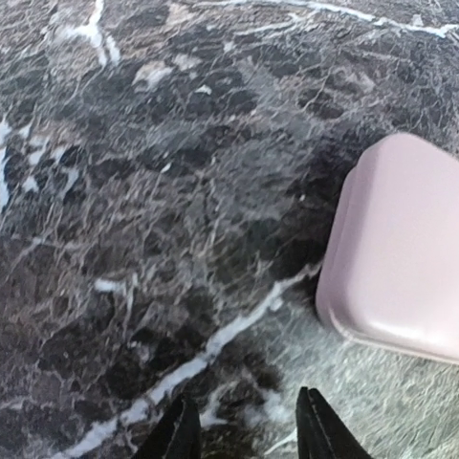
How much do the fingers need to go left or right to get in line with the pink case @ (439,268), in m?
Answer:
0.059 metres to the right
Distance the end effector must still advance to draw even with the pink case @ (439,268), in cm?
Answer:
1.5 centimetres
